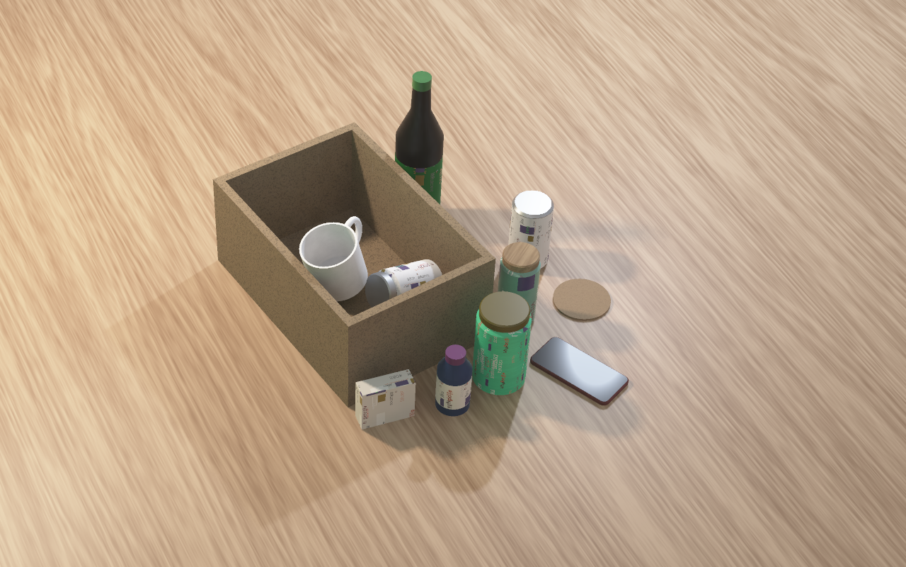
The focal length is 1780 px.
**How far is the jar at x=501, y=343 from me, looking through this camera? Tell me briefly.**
Estimated at 2.59 m.

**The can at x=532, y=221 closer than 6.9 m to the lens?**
Yes.

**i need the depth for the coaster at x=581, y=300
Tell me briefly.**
Looks like 2.82 m.

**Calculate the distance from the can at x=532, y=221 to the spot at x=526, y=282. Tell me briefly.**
About 0.13 m, straight-line.

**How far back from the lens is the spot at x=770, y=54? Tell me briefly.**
Depth: 3.32 m.

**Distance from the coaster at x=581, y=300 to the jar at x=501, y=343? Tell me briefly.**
Approximately 0.28 m.

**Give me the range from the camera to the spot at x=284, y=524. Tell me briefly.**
The depth is 2.48 m.

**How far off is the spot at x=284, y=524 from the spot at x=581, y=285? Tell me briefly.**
Approximately 0.66 m.

